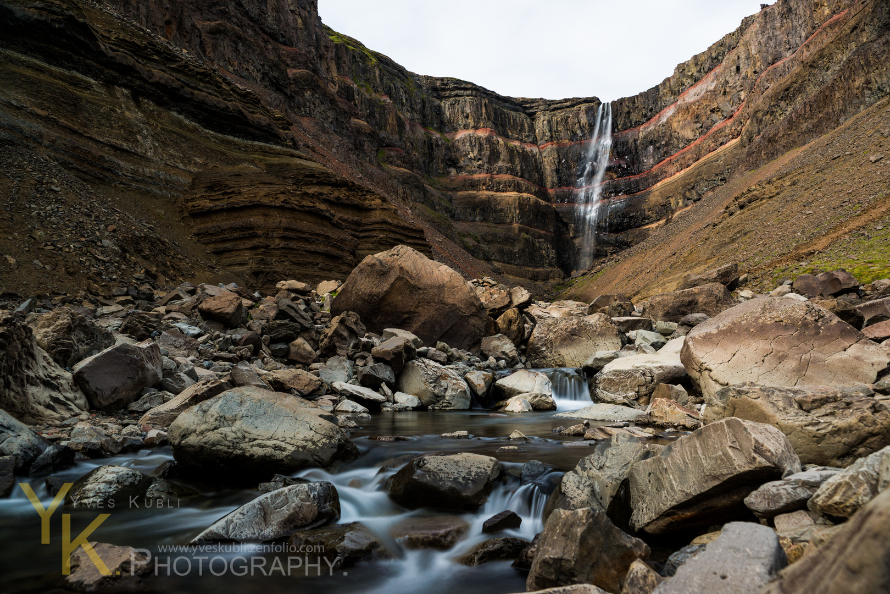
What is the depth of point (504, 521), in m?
4.238
